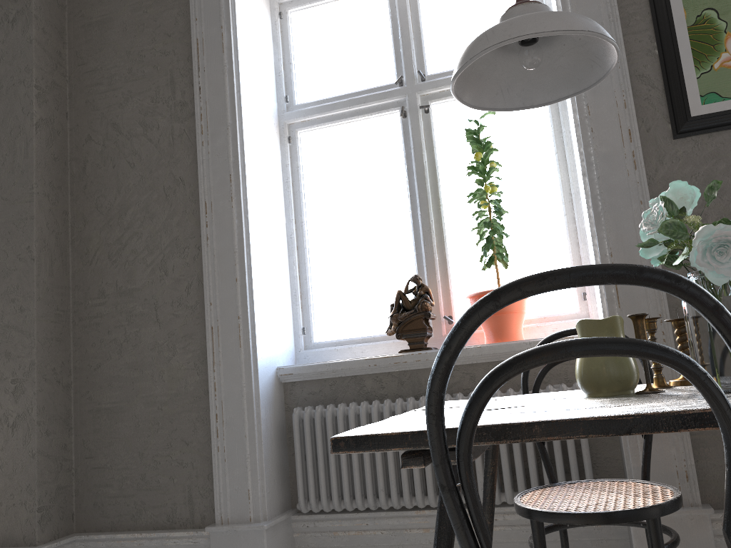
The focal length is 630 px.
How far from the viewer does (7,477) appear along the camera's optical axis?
258cm

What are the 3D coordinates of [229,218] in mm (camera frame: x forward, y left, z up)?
(2649, 684, 232)

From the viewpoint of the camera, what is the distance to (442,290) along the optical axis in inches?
110

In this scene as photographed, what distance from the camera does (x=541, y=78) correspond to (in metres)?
1.59

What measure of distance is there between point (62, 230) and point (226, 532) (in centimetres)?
153

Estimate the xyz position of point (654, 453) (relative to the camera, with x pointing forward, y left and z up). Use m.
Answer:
(2.09, -0.86, -0.59)

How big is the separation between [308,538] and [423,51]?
2217 mm

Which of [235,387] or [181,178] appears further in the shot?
[181,178]

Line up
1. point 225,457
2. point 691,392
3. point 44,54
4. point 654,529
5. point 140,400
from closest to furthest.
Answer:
point 691,392 < point 654,529 < point 225,457 < point 140,400 < point 44,54

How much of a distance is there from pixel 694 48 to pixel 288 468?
7.43ft

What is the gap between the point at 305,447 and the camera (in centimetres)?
257

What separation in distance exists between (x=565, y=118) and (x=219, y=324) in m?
1.70

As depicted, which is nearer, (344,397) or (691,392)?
(691,392)

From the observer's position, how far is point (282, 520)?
8.26 feet

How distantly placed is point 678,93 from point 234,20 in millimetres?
1866

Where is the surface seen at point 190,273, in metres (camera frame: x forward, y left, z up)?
(2.70, 0.87, 0.00)

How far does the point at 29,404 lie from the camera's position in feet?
8.53

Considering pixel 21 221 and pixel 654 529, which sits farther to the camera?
pixel 21 221

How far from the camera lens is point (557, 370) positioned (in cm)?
244

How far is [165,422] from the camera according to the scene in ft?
8.67

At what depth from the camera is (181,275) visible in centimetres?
271

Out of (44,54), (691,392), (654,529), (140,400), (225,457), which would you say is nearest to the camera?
(691,392)

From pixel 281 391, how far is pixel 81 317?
3.19 ft
